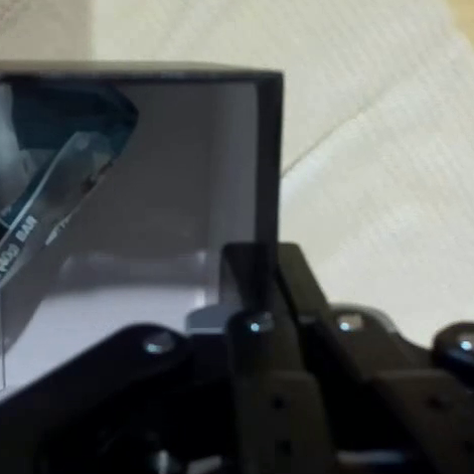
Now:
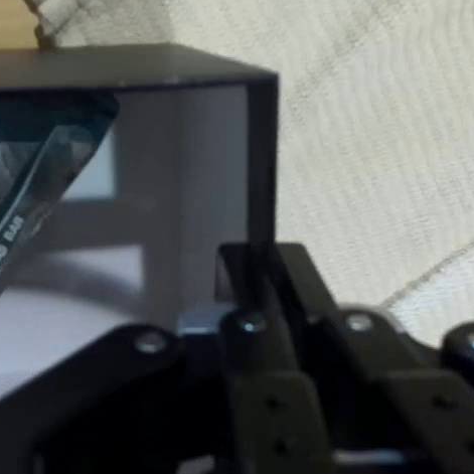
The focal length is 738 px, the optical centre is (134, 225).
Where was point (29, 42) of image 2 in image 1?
out of view
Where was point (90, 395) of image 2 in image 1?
on the gripper
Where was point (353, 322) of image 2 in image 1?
on the gripper
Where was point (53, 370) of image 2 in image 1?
on the gripper
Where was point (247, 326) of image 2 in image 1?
on the gripper
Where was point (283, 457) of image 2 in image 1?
on the gripper
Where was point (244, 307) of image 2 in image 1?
on the gripper
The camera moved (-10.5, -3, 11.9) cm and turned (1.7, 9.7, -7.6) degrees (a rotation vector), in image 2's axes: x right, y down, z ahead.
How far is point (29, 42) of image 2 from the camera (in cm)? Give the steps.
Same point in image 1: out of view, so can't triangulate
Depth: about 25.1 cm
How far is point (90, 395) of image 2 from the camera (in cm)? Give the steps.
Same point in image 1: it moves with the camera, so can't triangulate
Depth: about 10.6 cm
